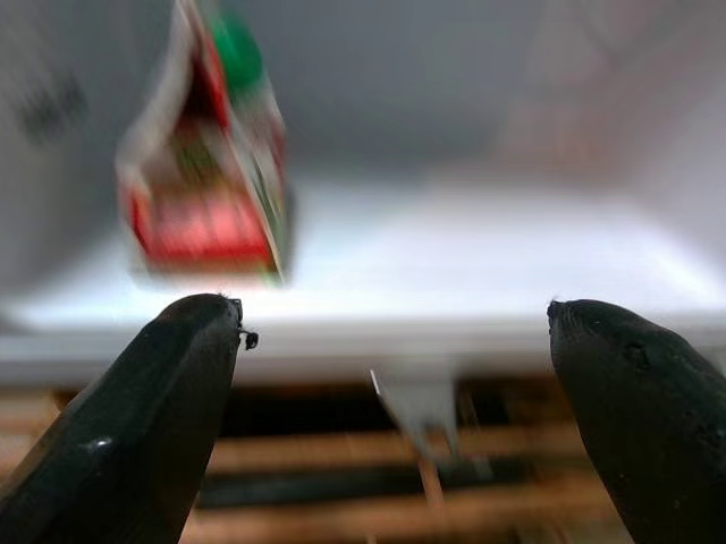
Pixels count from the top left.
Query: Determine whether the point at (x=592, y=58) is positioned farther from the camera than the point at (x=301, y=316). Yes or no?
Result: yes
Query: Quick one: depth of the point at (x=347, y=380) (millimeters)?
Result: 210 mm
Query: the point at (x=695, y=296) vs the point at (x=213, y=316), which is further away
Result: the point at (x=695, y=296)
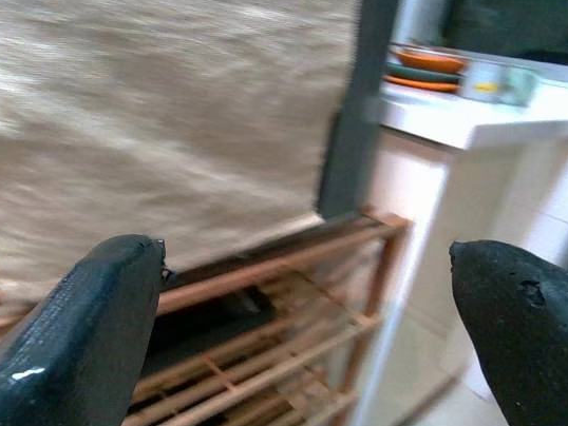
Query: Determine whether the point at (x=307, y=107) is positioned farther from the camera than the point at (x=385, y=214). Yes or no?
Result: no
Query: Quick one: depth of the point at (x=213, y=105) (millimeters)?
Result: 348 mm
Query: the point at (x=26, y=156) vs the point at (x=234, y=316), which is further away
Result: the point at (x=234, y=316)
